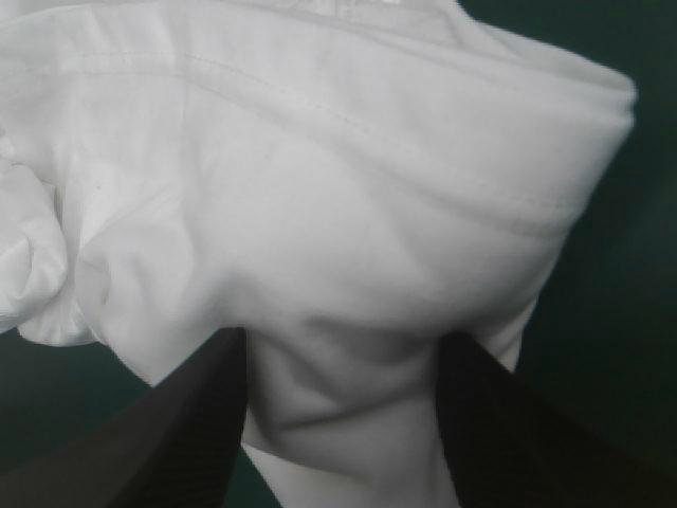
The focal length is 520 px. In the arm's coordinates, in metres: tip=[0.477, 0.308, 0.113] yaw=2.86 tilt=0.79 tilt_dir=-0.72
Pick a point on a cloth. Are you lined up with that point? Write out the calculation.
Cloth: pixel (318, 191)
Going straight down, the gripper lands at: (343, 366)
Offset right in the picture: about -0.007 m
Offset up in the picture: about 0.041 m
Picture right, in the arm's axes = (cos(yaw), sin(yaw)) = (cos(2.86), sin(2.86)) = (-0.961, 0.278)
Picture up, in the arm's axes = (-sin(yaw), cos(yaw)) = (-0.278, -0.961)
Move = offset right * picture right + offset up * picture up = -0.007 * (-0.961, 0.278) + 0.041 * (-0.278, -0.961) = (-0.005, -0.041) m
New position = tip + move = (0.477, 0.308) + (-0.005, -0.041) = (0.472, 0.267) m
Distance to move = sqrt((-0.005)^2 + (-0.041)^2) = 0.041 m
Lined up (within 0.02 m)? 0.041 >= 0.02, so no
